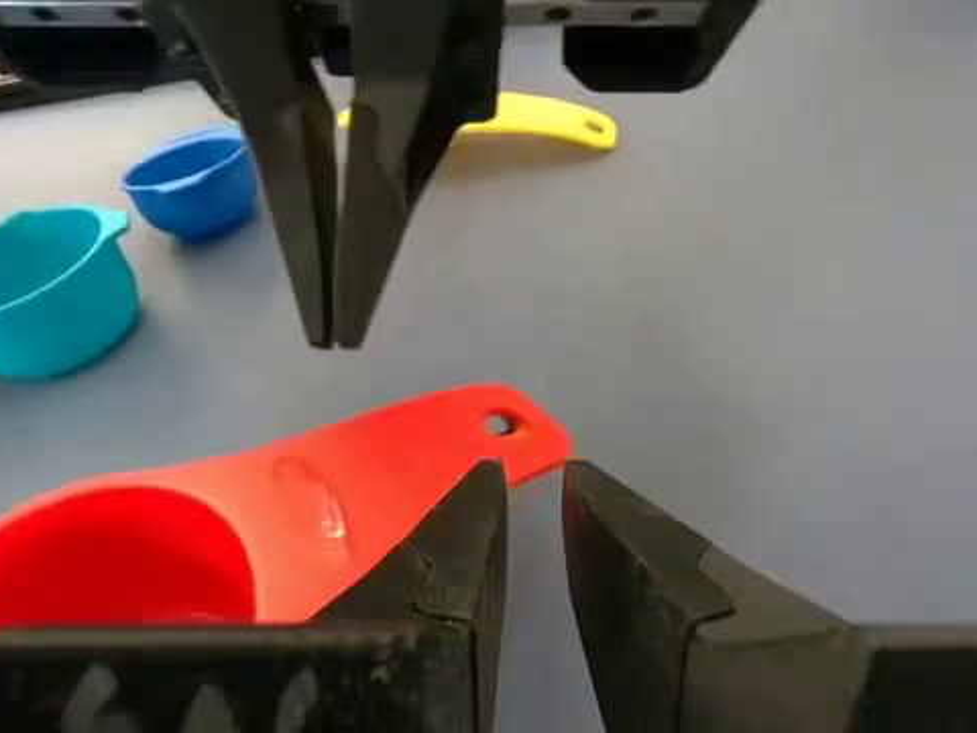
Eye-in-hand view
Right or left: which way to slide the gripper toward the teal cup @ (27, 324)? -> left
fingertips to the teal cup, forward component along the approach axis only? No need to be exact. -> about 122 mm
